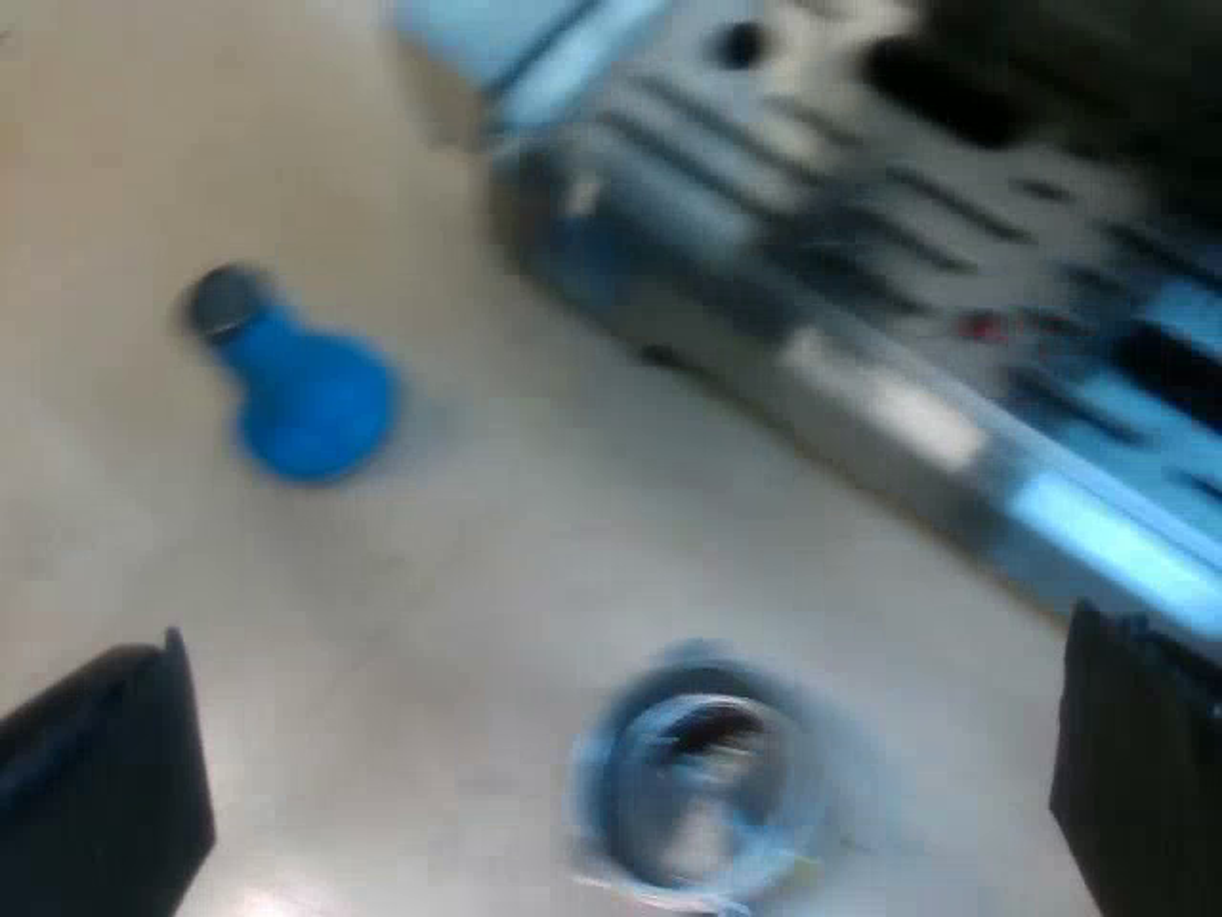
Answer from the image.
Depth-wise, which is further back, the table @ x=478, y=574 or the round open-topped vessel? Tell me briefly. The table is further.
Does the blue tamper measure less than 3 cm from side to side? Return a boolean. False
How far away from the viewer does the machine sit? Tell me briefly. 29.4 cm, roughly.
So how long's the blue tamper? Tell me briefly. Somewhere around 7.1 cm.
